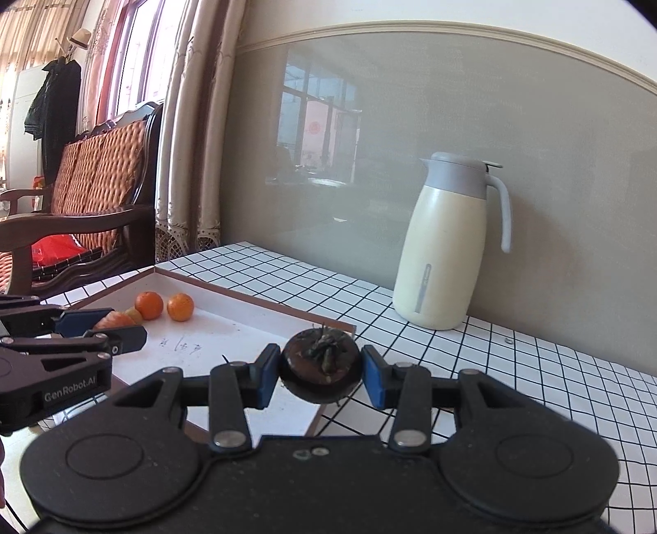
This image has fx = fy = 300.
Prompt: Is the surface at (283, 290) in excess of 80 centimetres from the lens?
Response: no

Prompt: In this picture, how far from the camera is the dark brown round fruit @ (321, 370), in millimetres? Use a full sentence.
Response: From the viewpoint of this photo, the dark brown round fruit @ (321, 370) is 122 millimetres away.

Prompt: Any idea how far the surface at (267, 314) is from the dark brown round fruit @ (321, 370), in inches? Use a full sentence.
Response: The straight-line distance between the surface at (267, 314) and the dark brown round fruit @ (321, 370) is 11.1 inches.

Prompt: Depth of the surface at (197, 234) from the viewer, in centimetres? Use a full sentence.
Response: The z-distance from the camera to the surface at (197, 234) is 77.6 centimetres.

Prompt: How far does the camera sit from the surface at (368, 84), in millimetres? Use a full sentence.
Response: The range from the camera to the surface at (368, 84) is 536 millimetres.

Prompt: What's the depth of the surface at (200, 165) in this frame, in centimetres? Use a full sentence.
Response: Along the camera's viewing axis, the surface at (200, 165) is 71.6 centimetres out.

